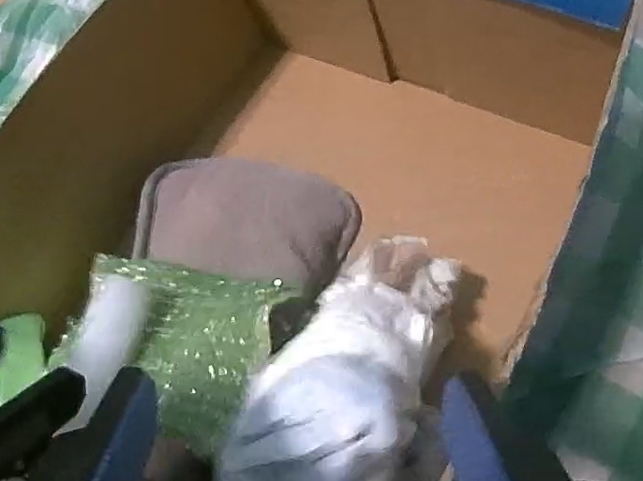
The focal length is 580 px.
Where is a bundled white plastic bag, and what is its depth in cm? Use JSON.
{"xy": [322, 434], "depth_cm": 16.4}
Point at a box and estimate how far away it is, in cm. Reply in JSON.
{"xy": [432, 71], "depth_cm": 28.4}
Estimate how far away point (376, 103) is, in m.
0.311
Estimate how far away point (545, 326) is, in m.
0.233
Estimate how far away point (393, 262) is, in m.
0.219
